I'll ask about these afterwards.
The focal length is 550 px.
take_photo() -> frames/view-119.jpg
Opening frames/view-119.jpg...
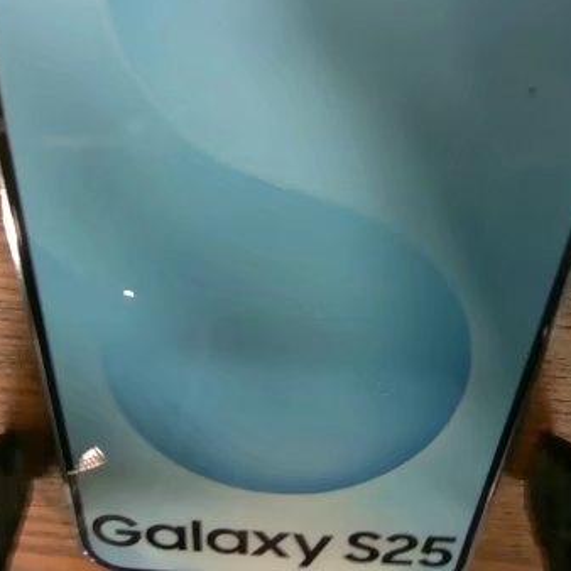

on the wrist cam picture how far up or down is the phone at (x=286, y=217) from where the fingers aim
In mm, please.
47 millimeters up.

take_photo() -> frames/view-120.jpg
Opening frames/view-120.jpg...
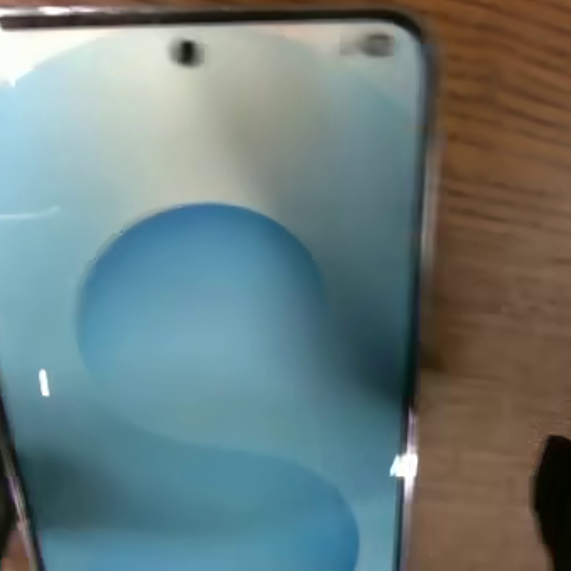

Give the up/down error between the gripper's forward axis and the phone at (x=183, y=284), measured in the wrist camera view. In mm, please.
32 millimeters up.

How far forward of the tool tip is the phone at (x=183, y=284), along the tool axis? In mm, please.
Approximately 7 millimeters.

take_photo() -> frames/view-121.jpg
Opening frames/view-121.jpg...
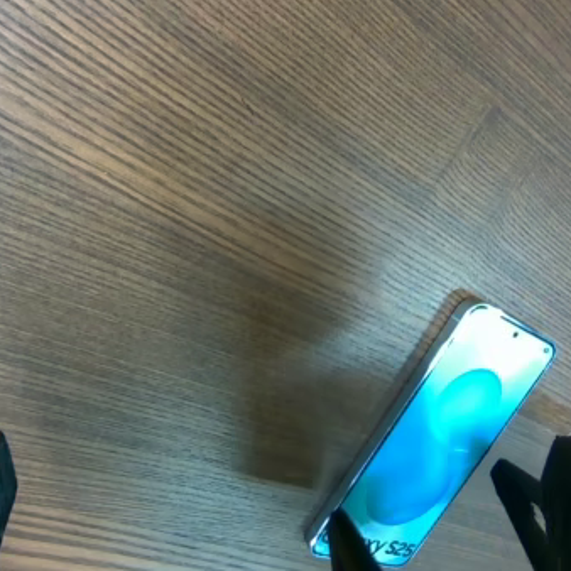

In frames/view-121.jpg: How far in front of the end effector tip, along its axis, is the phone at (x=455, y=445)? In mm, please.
Approximately 137 millimeters.

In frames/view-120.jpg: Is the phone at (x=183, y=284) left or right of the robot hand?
Left.

